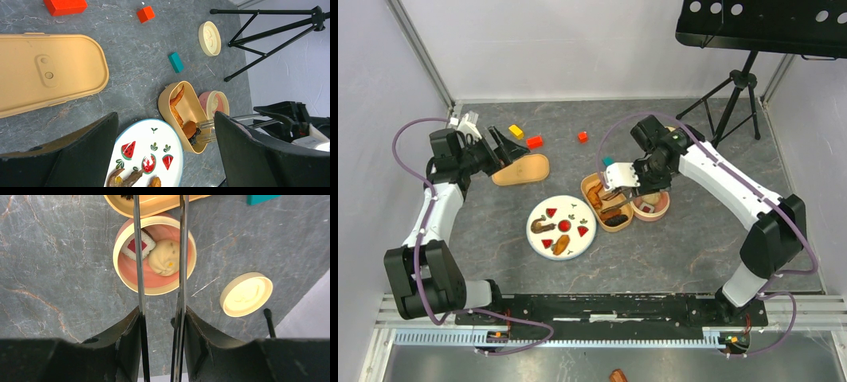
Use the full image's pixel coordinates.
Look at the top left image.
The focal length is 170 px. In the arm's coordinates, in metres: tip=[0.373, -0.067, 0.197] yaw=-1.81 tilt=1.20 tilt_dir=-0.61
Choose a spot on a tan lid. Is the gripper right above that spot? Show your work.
Tan lid: pixel (46, 72)
Going straight down, the gripper lands at: (90, 119)
Gap right in the image ≈ -0.069 m
Gap up in the image ≈ 0.065 m
Image right, in the arm's axes = (cos(yaw), sin(yaw)) = (cos(-1.81), sin(-1.81)) = (-0.237, -0.972)
Image up, in the arm's axes = (-sin(yaw), cos(yaw)) = (0.972, -0.237)
Move = gap right × image right + gap up × image up = -0.069 × (-0.237, -0.972) + 0.065 × (0.972, -0.237) = (0.080, 0.052) m
Goal = tip + move = (0.373, -0.067) + (0.080, 0.052) = (0.453, -0.015) m
Length of the move = √(0.080² + 0.052²) = 0.095 m
Lined up (within 0.02 m)? 0.095 ≥ 0.02, so no
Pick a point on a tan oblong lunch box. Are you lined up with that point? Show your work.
Tan oblong lunch box: pixel (194, 113)
Going straight down, the gripper lands at: (90, 119)
Gap right in the image ≈ 0.282 m
Gap up in the image ≈ 0.020 m
Image right, in the arm's axes = (cos(yaw), sin(yaw)) = (cos(-1.81), sin(-1.81)) = (-0.237, -0.972)
Image up, in the arm's axes = (-sin(yaw), cos(yaw)) = (0.972, -0.237)
Move = gap right × image right + gap up × image up = 0.282 × (-0.237, -0.972) + 0.020 × (0.972, -0.237) = (-0.047, -0.279) m
Goal = tip + move = (0.373, -0.067) + (-0.047, -0.279) = (0.326, -0.346) m
Length of the move = √((-0.047)² + (-0.279)²) = 0.283 m
Lined up (within 0.02 m)? 0.283 ≥ 0.02, so no
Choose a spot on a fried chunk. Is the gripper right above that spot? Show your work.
Fried chunk: pixel (189, 127)
Going straight down, the gripper lands at: (90, 119)
Gap right in the image ≈ 0.250 m
Gap up in the image ≈ -0.018 m
Image right, in the arm's axes = (cos(yaw), sin(yaw)) = (cos(-1.81), sin(-1.81)) = (-0.237, -0.972)
Image up, in the arm's axes = (-sin(yaw), cos(yaw)) = (0.972, -0.237)
Move = gap right × image right + gap up × image up = 0.250 × (-0.237, -0.972) + (-0.018) × (0.972, -0.237) = (-0.077, -0.239) m
Goal = tip + move = (0.373, -0.067) + (-0.077, -0.239) = (0.296, -0.306) m
Length of the move = √((-0.077)² + (-0.239)²) = 0.251 m
Lined up (within 0.02 m)? 0.251 ≥ 0.02, so no
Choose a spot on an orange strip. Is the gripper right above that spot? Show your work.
Orange strip: pixel (177, 116)
Going straight down, the gripper lands at: (90, 119)
Gap right in the image ≈ 0.195 m
Gap up in the image ≈ 0.010 m
Image right, in the arm's axes = (cos(yaw), sin(yaw)) = (cos(-1.81), sin(-1.81)) = (-0.237, -0.972)
Image up, in the arm's axes = (-sin(yaw), cos(yaw)) = (0.972, -0.237)
Move = gap right × image right + gap up × image up = 0.195 × (-0.237, -0.972) + 0.010 × (0.972, -0.237) = (-0.036, -0.192) m
Goal = tip + move = (0.373, -0.067) + (-0.036, -0.192) = (0.337, -0.259) m
Length of the move = √((-0.036)² + (-0.192)²) = 0.195 m
Lined up (within 0.02 m)? 0.195 ≥ 0.02, so no
